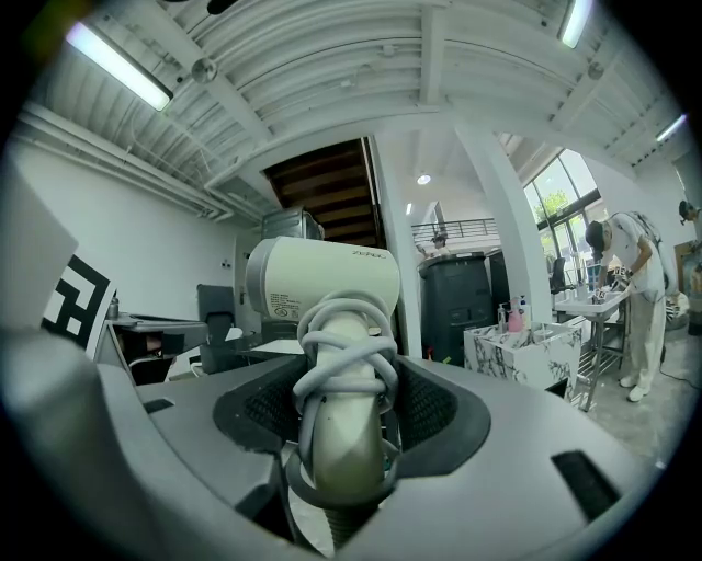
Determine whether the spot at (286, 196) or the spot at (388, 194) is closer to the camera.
the spot at (388, 194)
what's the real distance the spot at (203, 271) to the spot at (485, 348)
10.8 ft
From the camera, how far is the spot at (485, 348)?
2.0 ft
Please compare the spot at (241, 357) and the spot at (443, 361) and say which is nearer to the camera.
the spot at (241, 357)
